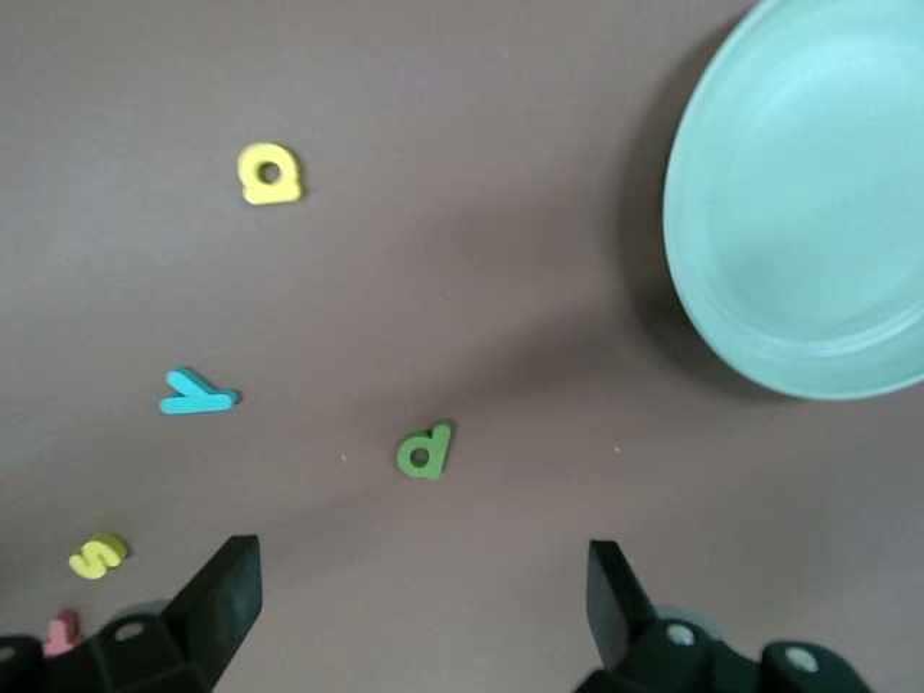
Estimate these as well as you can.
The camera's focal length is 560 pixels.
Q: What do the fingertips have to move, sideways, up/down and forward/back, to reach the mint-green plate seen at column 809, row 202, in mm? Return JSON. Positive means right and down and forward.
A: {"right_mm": 179, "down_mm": -118, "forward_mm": 118}
